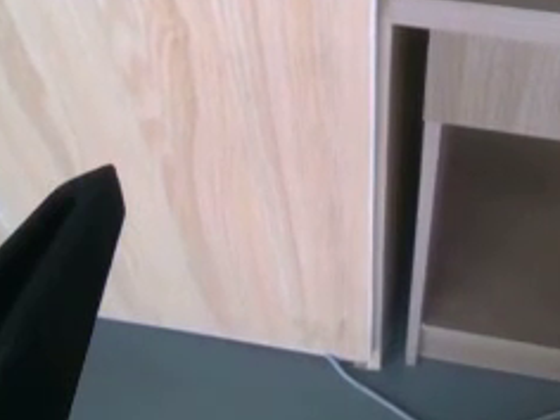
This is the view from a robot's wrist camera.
Does the point at column 452, row 342 sit beyond the 20 inches mark from the camera?
yes
depth from camera for the wooden cabinet door @ column 136, row 41
Give it in inches.
Roughly 25.5 inches from the viewpoint.
How much distance lies between the wooden cabinet door @ column 136, row 41 and the point at column 546, row 150, point to point in inches?
roughly 29.0 inches
Check whether the distance from the camera to the point at column 81, row 13 is below 31 inches.
yes
